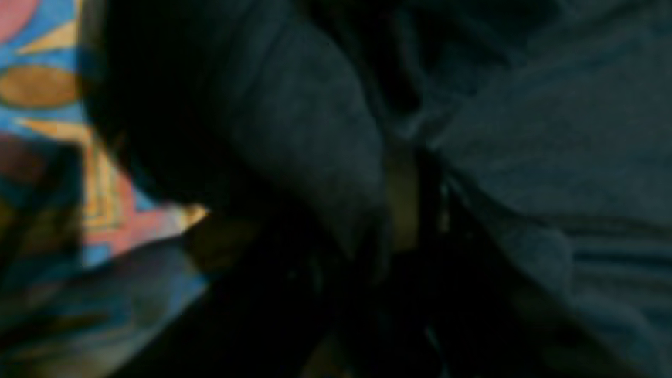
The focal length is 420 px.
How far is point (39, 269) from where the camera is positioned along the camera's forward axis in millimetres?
97

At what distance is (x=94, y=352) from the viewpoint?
0.098 m

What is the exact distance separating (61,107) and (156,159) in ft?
0.074

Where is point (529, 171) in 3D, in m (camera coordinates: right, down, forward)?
(0.071, -0.007, 0.147)

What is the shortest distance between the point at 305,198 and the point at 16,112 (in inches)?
2.50

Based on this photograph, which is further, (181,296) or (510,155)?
(510,155)

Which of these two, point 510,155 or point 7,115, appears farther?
point 510,155

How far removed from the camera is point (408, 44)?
125 mm

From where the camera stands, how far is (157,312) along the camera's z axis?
0.103m

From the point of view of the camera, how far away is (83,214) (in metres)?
0.100

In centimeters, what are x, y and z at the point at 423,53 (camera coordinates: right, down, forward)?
(2.7, -4.1, 12.6)

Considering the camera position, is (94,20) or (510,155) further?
(510,155)

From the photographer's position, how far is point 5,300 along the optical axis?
3.71 inches

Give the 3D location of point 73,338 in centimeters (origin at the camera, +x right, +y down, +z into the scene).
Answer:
(-5.7, 3.3, 9.7)

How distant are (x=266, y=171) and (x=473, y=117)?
0.076m

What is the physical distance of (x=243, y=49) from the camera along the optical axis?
103 millimetres

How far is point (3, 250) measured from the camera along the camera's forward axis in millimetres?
95

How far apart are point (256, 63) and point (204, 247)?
4.5 centimetres

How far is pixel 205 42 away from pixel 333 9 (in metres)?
0.039

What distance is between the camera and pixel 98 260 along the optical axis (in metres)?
0.101
